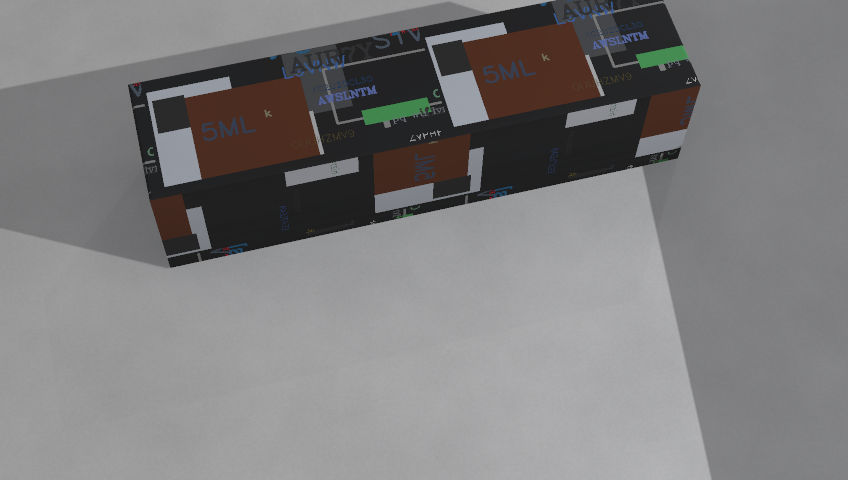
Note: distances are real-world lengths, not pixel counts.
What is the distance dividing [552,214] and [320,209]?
0.257ft

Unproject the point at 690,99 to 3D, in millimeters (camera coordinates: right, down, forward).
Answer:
(85, -45, 437)

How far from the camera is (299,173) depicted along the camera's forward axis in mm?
416

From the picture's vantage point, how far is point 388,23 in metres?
0.496

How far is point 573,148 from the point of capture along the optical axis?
1.459ft

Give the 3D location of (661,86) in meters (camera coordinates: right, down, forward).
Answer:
(0.074, -0.048, 0.430)

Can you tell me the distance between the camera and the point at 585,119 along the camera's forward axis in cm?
43.2

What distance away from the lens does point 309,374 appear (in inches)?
16.83

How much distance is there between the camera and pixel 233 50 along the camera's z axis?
490mm

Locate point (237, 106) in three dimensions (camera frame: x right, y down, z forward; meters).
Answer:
(-0.058, -0.041, 0.425)

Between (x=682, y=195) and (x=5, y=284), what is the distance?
225 mm

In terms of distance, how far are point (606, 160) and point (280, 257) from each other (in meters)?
0.113

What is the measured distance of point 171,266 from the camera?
0.444 meters

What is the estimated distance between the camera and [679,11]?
50.1 centimetres

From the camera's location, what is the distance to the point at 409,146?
419 millimetres

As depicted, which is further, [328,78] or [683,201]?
[683,201]

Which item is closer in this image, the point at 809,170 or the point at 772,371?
the point at 772,371

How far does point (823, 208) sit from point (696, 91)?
6.5cm

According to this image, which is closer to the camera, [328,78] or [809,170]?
[328,78]

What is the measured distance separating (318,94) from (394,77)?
25mm

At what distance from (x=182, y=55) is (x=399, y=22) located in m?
0.079
